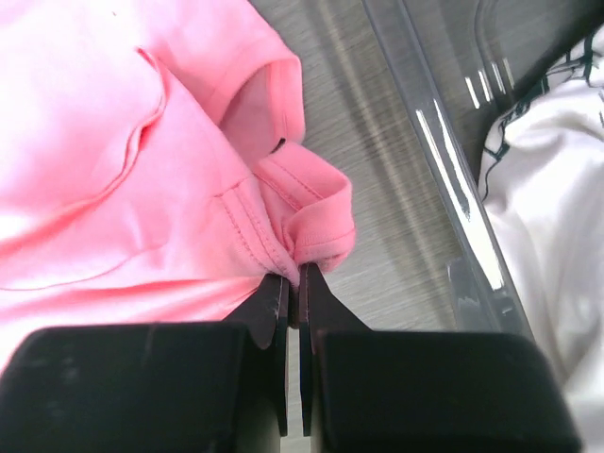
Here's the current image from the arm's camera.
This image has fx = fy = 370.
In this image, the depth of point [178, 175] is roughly 184 millimetres.
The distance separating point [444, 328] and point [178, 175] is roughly 205 millimetres.
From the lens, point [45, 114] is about 203 millimetres away.
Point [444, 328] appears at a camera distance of 262 millimetres.
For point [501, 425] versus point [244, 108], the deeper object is point [244, 108].
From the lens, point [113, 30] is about 205 millimetres away.
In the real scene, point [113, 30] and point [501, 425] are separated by 248 millimetres, point to point.
